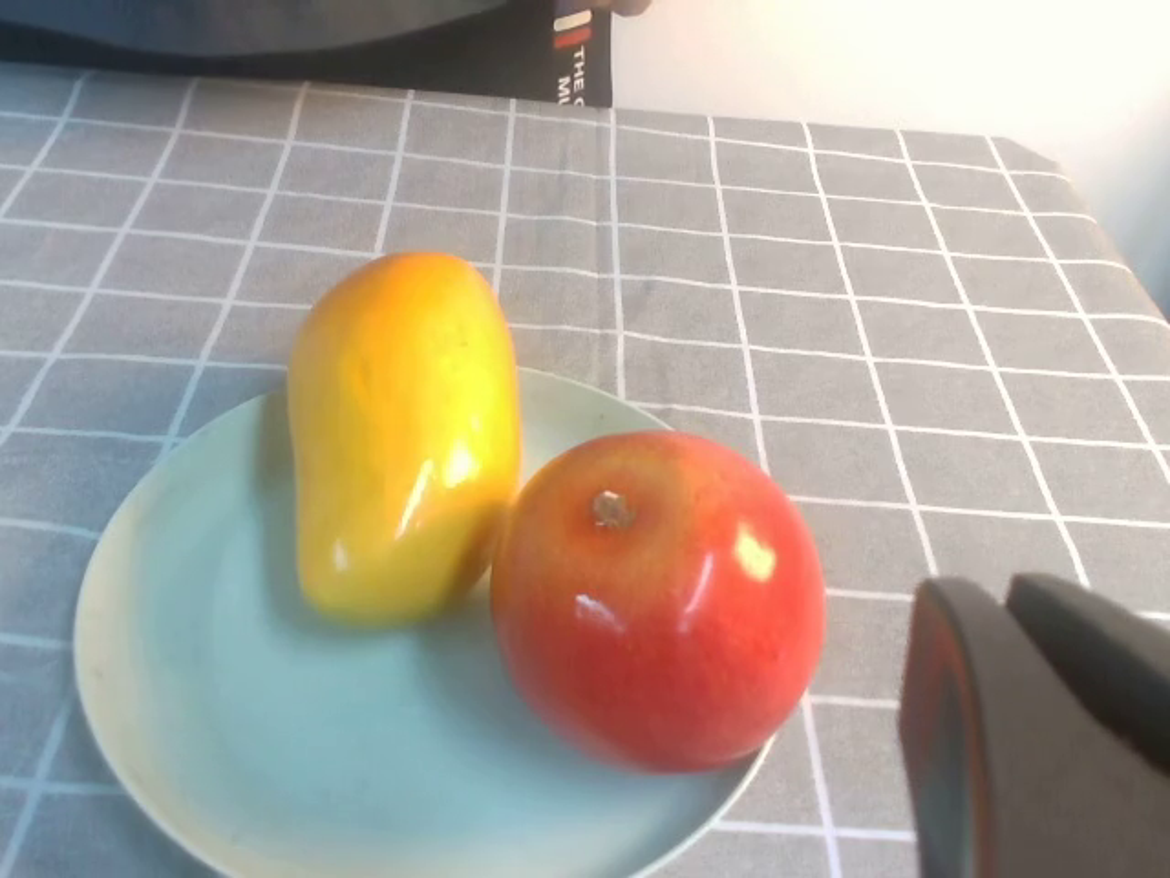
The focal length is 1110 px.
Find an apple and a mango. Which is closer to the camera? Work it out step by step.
Apple: pixel (657, 597), depth ~ 23.9 cm
Mango: pixel (404, 439), depth ~ 28.7 cm
Depths: 23.9 < 28.7
Closer: apple
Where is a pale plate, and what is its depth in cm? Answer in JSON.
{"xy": [220, 732], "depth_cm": 27.5}
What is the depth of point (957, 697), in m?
0.10
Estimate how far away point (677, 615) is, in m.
0.24
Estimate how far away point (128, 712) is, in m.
0.27
